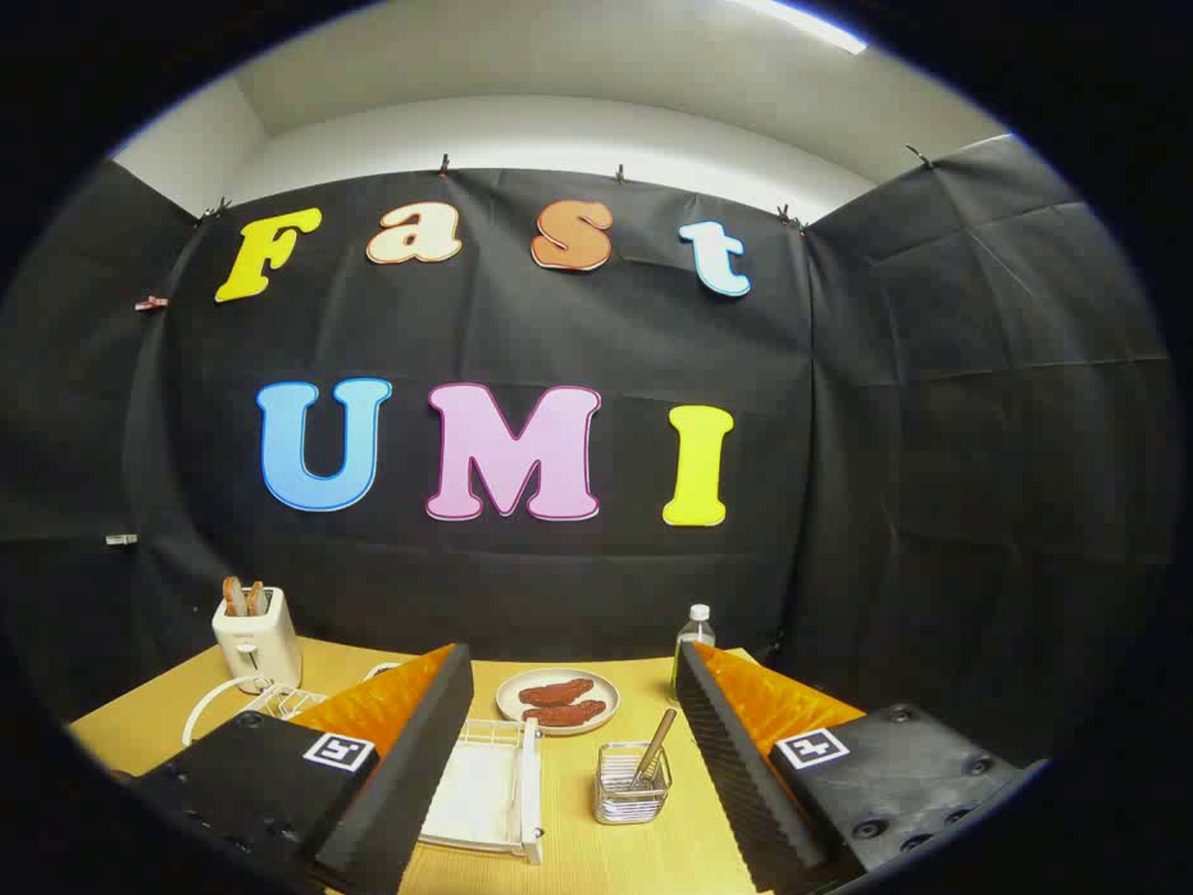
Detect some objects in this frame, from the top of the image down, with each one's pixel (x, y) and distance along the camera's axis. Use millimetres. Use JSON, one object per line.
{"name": "colorful letter cutout", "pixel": [426, 231], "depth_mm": 768}
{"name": "colorful letter cutout", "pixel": [572, 236], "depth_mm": 835}
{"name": "colorful letter cutout", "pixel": [713, 248], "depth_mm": 904}
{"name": "colorful letter cutout", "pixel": [285, 407], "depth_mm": 719}
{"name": "colorful letter cutout", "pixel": [701, 428], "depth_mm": 897}
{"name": "colorful letter cutout", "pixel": [554, 440], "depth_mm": 833}
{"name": "white toaster", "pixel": [267, 645], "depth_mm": 462}
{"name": "white plate", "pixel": [508, 702], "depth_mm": 574}
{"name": "brown sausage", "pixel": [558, 716], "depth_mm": 532}

